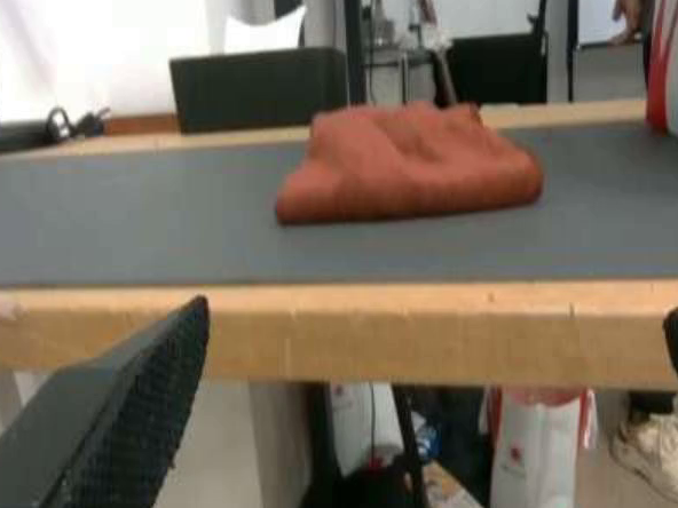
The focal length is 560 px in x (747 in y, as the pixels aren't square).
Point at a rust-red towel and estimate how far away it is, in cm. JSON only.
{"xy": [415, 159], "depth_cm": 32.0}
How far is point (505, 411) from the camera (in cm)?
116.5
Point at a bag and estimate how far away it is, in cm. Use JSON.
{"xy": [542, 428], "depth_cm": 116.1}
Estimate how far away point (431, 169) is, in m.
0.296
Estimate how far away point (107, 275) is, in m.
0.241
